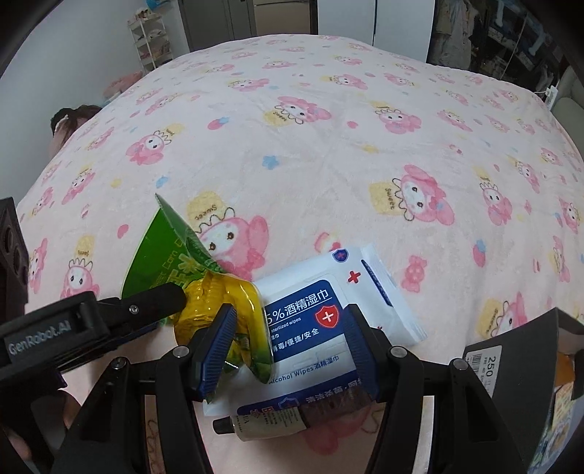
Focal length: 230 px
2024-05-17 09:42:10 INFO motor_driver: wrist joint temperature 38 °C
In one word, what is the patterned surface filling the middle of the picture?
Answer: Bed
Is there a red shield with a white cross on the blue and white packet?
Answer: Yes, the packet has a red shield with a white cross on it.
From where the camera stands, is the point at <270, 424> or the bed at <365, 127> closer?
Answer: The point at <270, 424>.
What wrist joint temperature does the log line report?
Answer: 38 °C
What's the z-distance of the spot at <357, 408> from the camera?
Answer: 12.3 cm.
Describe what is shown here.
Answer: A black gripper reaches toward a green and yellow packet and a blue and white packet on a bed with a pink cartoon print, with an open dark box at the right.
